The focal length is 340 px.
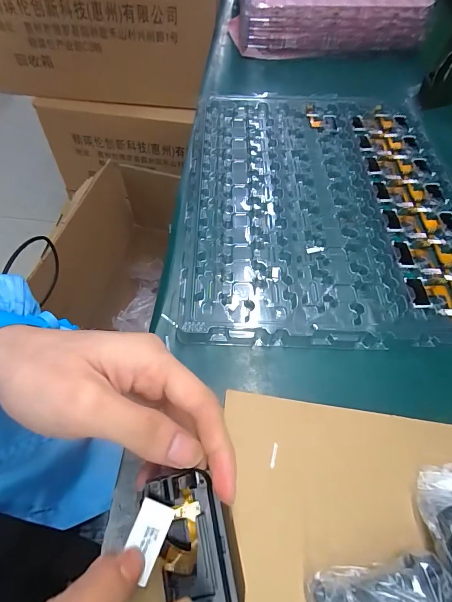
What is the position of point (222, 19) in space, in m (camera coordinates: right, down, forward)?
(-0.006, -0.534, 0.615)

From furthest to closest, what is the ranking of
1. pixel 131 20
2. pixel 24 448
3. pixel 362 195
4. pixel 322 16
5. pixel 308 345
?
pixel 131 20 → pixel 322 16 → pixel 362 195 → pixel 24 448 → pixel 308 345

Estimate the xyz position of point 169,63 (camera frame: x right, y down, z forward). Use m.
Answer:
(-0.122, -0.514, 0.702)

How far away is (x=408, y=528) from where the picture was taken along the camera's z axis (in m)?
0.23

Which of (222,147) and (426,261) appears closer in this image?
(426,261)

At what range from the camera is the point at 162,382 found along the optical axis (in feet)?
0.59

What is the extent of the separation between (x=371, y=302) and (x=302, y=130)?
262mm

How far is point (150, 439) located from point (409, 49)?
0.73m

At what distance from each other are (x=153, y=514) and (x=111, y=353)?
0.08 m

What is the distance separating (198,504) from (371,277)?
24.7cm

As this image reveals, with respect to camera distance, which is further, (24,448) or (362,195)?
(362,195)

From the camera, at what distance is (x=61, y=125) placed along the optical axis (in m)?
0.79

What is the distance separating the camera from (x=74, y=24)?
25.31 inches

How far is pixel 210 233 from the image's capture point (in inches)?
13.95

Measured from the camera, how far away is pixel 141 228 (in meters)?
0.88

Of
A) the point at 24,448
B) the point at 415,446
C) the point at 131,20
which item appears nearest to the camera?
the point at 415,446

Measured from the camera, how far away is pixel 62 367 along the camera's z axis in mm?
165

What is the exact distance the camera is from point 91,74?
72.2 cm

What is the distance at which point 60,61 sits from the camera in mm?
700

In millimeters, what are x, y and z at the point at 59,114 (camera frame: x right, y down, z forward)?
(-397, -444, 773)

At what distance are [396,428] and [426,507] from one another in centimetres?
4.8

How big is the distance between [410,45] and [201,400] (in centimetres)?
69.7

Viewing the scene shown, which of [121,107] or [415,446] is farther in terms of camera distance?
[121,107]
